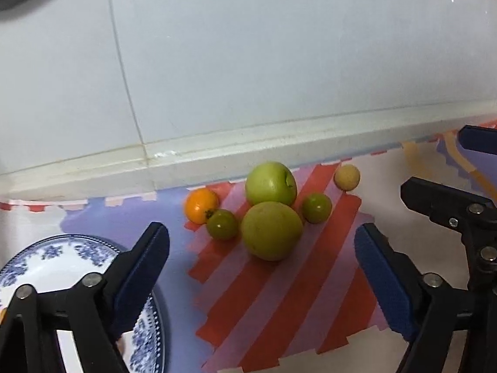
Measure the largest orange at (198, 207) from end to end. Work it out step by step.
Actual size ~ 3.6 cm
Edges: (188, 219), (212, 191)
Size in pixels = sqrt((212 - 188)**2 + (219 - 191)**2) = 37 px
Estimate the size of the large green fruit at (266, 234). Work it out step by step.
Actual size ~ 4.7 cm
Edges: (254, 254), (286, 205)
Size in pixels = sqrt((286 - 254)**2 + (254 - 205)**2) = 59 px
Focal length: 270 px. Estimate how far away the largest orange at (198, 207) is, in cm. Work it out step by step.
Depth = focal length * actual size / size in pixels = 270 * 3.6 / 37 = 26.3 cm
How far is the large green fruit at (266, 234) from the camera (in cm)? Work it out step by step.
Depth = focal length * actual size / size in pixels = 270 * 4.7 / 59 = 21.5 cm
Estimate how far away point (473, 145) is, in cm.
15.2
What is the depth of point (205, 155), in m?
0.272
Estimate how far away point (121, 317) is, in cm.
6.3
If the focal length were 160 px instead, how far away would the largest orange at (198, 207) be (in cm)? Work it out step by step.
Depth = focal length * actual size / size in pixels = 160 * 3.6 / 37 = 15.6 cm
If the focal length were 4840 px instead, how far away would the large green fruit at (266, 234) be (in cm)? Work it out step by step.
Depth = focal length * actual size / size in pixels = 4840 * 4.7 / 59 = 385.6 cm
